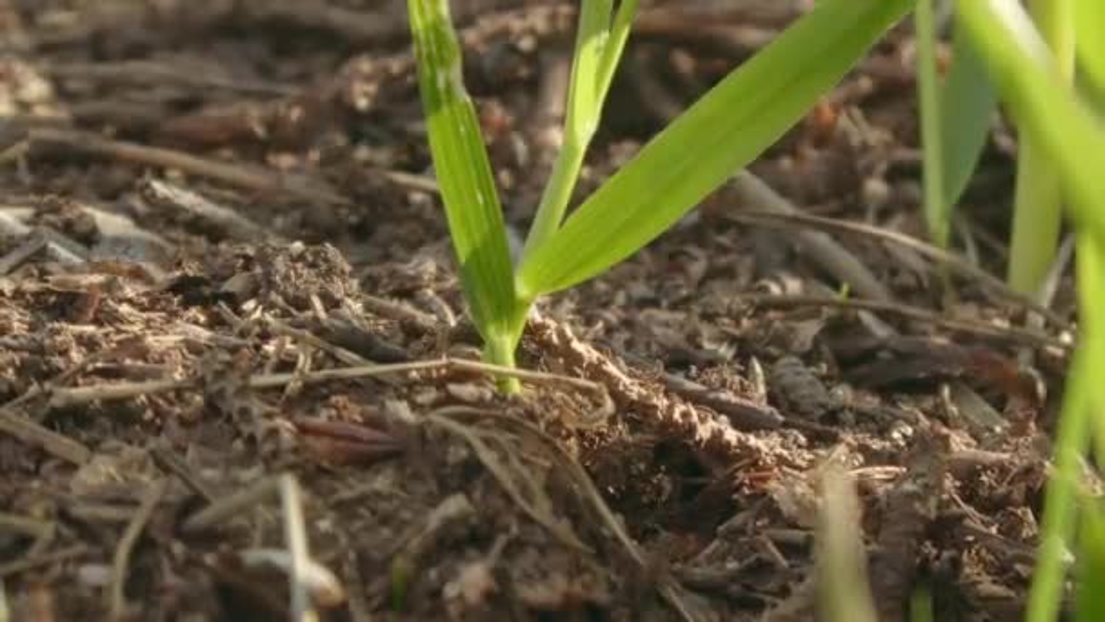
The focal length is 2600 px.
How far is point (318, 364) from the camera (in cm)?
26.5
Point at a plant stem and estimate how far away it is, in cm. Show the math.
Location: (557, 195)
Edge pixels: (524, 259), (578, 142)
Apparent size = sqrt((578 - 524)**2 + (259 - 142)**2) = 129 px
True size ~ 1.3 cm
Depth = focal length * true size / apparent size = 2600 * 1.3 / 129 = 26.2 cm
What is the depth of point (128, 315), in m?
0.272
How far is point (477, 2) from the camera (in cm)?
38.5
